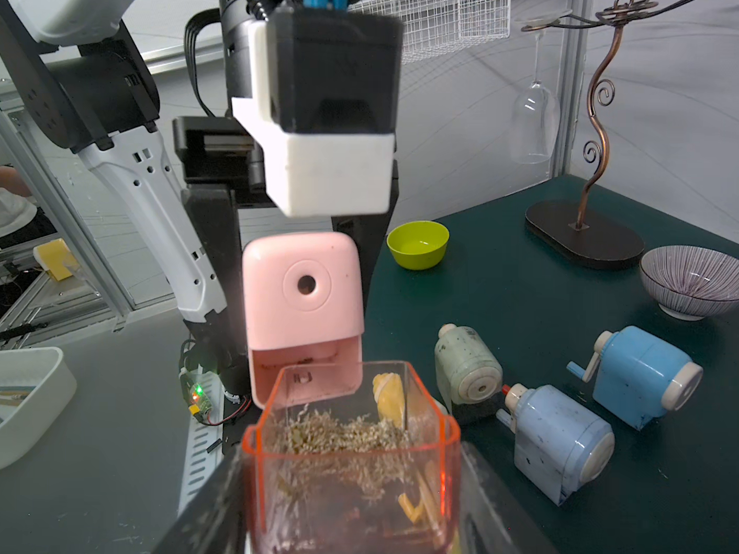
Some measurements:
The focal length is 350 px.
Query: Estimate depth: point (491, 294). Measure in cm. Digits only.
Result: 59.6
Query: Could you check if point (170, 174) is closer to the camera than 64 centimeters?
Result: Yep.
Query: What distance separates point (539, 334) from the camera (cm)? Digits only.
Result: 51.9
Query: Point (145, 455) or point (706, 125), farther from camera?
Result: point (706, 125)
Query: When you look at this photo, can you tell me which of the two, point (412, 234) or point (607, 489), is positioned farther away from the camera that took it?
Result: point (412, 234)
Query: Point (539, 334) to point (412, 234), how far (cm)? Digits only.
Result: 29.8
Query: I'm wondering how far point (491, 294) is from point (170, 174). Measure in cm. Digits only.
Result: 49.1
